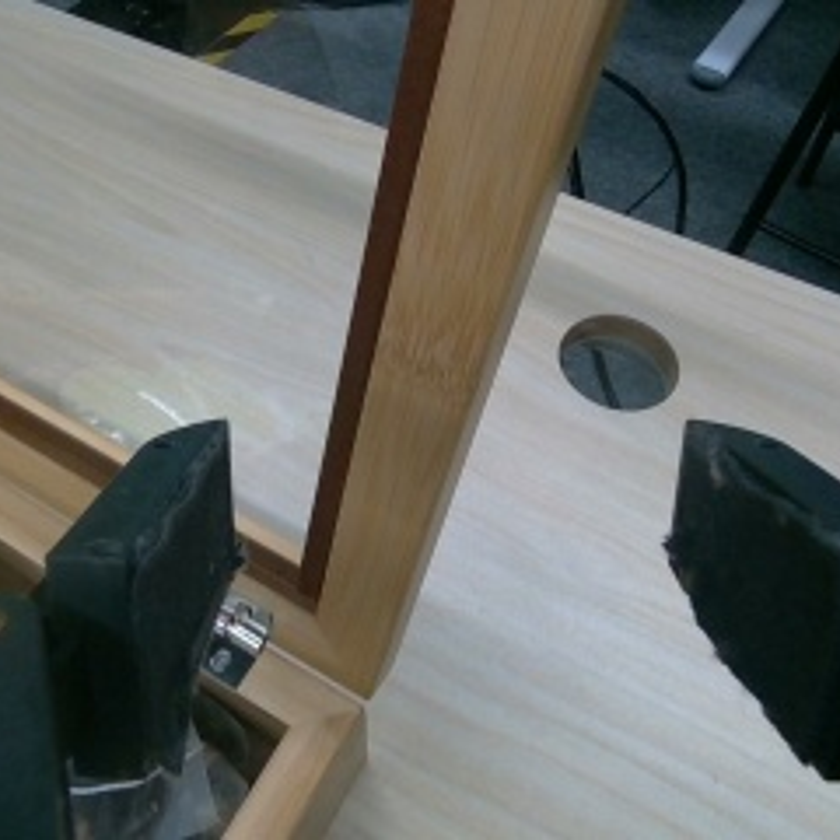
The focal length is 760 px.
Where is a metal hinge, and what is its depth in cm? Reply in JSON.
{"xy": [243, 624], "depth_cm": 18.2}
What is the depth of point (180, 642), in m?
0.08
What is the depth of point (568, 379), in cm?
32.1
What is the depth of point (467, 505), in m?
0.28
